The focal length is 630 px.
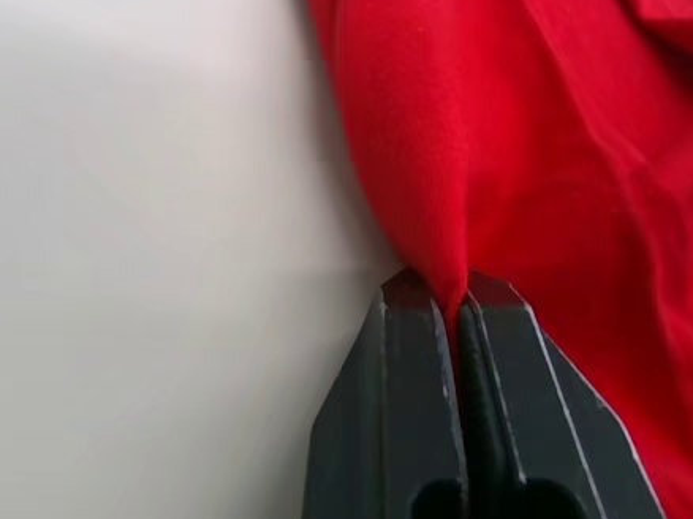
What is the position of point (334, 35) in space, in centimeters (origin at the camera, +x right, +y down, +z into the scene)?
(-0.2, -3.8, 10.3)

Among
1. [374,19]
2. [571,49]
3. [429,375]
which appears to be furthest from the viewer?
[571,49]

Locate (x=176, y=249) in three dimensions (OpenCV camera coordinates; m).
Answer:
(-0.024, -0.002, 0.089)

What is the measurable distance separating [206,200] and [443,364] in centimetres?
4.6

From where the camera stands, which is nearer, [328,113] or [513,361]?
[513,361]

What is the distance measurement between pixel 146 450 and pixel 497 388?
44mm

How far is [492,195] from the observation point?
101mm

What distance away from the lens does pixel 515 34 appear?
12.3cm

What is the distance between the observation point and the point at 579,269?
0.316ft

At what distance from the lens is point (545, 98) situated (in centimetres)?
11.6

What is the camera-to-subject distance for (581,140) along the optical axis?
0.110 metres

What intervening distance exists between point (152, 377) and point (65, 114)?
4.0 centimetres

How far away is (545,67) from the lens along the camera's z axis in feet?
0.394

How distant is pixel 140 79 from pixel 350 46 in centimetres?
3.3

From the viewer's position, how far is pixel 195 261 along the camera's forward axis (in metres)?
0.089

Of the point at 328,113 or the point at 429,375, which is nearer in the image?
the point at 429,375

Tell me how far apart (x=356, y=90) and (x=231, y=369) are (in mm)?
45

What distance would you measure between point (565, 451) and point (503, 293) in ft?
0.074

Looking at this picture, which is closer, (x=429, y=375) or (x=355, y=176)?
(x=429, y=375)

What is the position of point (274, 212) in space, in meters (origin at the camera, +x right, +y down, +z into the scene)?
(-0.011, -0.007, 0.097)

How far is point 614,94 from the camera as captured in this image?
138 mm

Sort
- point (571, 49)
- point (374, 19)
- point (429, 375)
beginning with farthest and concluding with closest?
point (571, 49), point (374, 19), point (429, 375)

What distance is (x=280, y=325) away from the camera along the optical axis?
0.091 metres
